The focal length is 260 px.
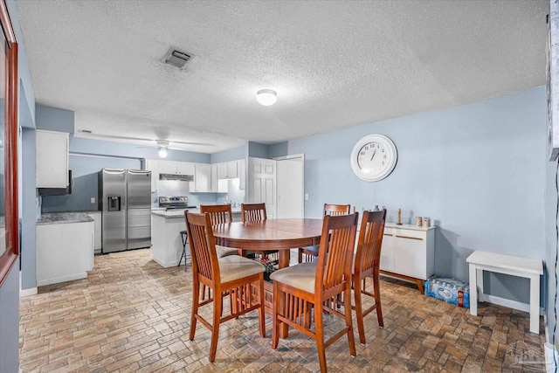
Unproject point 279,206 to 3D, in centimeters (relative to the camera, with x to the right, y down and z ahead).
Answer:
(-1, 46, 598)

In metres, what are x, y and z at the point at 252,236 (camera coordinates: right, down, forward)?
(-0.21, 0.39, 2.03)

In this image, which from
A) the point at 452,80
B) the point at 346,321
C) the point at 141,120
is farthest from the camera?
the point at 141,120

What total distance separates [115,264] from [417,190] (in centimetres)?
480

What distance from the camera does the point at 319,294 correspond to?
5.66 ft

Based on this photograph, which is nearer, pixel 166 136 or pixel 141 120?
pixel 141 120

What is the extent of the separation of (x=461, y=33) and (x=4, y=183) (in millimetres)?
2798

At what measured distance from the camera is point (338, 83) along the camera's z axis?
2.59m

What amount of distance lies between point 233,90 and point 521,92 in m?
3.05

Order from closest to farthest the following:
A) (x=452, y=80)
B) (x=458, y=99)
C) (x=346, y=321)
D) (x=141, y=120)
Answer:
1. (x=346, y=321)
2. (x=452, y=80)
3. (x=458, y=99)
4. (x=141, y=120)

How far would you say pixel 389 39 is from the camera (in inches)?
72.6

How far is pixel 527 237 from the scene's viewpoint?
107 inches

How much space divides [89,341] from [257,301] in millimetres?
1374

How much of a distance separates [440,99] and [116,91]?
360cm

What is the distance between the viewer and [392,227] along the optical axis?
3.36 metres

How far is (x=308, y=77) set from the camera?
245 cm

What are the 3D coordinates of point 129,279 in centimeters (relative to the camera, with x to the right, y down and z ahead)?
(-202, 126, 351)

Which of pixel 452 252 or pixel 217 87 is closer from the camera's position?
pixel 217 87

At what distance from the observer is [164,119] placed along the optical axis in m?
3.87

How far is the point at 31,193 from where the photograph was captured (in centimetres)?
299

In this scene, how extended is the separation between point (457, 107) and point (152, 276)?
4573mm

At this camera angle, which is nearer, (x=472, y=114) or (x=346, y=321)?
(x=346, y=321)

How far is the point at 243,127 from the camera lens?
431cm
